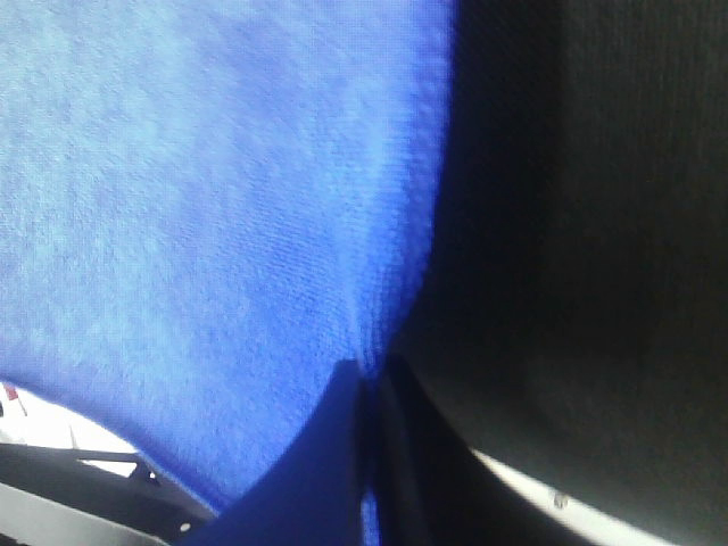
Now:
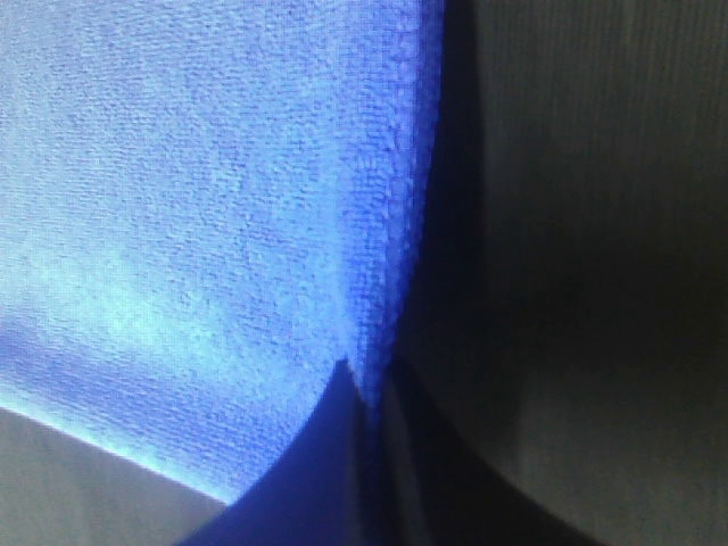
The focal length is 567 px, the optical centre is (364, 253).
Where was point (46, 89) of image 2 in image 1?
out of view
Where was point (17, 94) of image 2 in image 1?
out of view
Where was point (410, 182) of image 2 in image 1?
moved
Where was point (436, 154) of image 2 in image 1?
moved
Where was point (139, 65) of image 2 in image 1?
out of view
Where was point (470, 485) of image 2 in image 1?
on the gripper
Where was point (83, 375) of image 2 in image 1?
out of view
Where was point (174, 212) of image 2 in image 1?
out of view
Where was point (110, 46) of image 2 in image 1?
out of view
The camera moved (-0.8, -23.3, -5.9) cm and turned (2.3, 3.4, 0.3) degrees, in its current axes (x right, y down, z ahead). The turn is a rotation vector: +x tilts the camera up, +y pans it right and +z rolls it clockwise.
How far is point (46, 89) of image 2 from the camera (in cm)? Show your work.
In image 1: out of view, so can't triangulate
Depth ~ 15.7 cm
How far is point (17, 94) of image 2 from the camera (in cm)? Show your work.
In image 1: out of view, so can't triangulate
Depth ~ 16.2 cm
